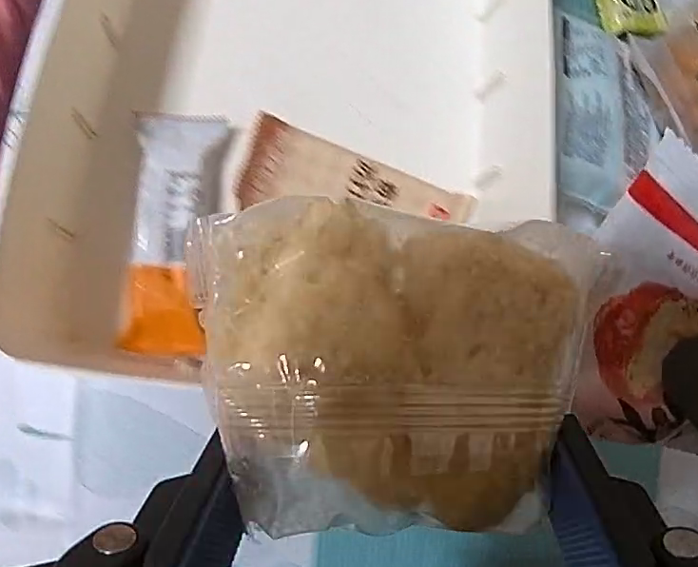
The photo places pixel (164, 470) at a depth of 29.8 cm.
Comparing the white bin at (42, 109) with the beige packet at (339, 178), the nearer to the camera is the white bin.
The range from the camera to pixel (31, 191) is 24.0 cm.
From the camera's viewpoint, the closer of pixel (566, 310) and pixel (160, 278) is pixel (566, 310).
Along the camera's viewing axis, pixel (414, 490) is 9.6 cm out.
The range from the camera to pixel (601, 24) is 36.5 cm.
